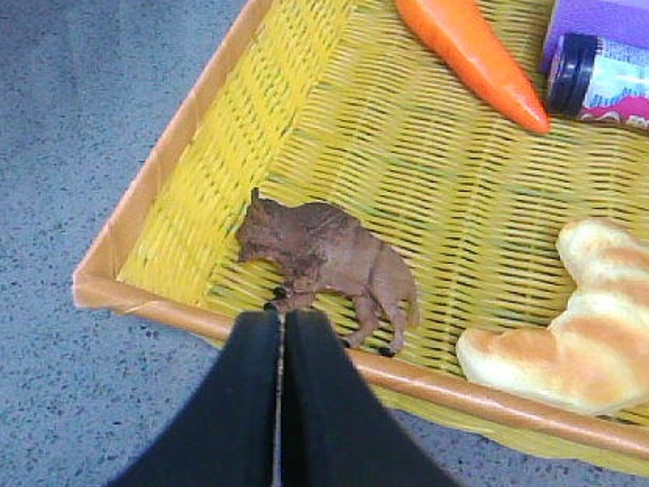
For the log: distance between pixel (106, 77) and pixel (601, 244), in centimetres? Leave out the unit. 30
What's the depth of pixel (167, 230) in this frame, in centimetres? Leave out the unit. 32
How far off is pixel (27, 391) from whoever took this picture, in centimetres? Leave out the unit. 33
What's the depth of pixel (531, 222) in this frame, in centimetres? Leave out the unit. 41
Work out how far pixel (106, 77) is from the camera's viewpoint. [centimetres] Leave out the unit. 46
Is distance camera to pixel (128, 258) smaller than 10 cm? no
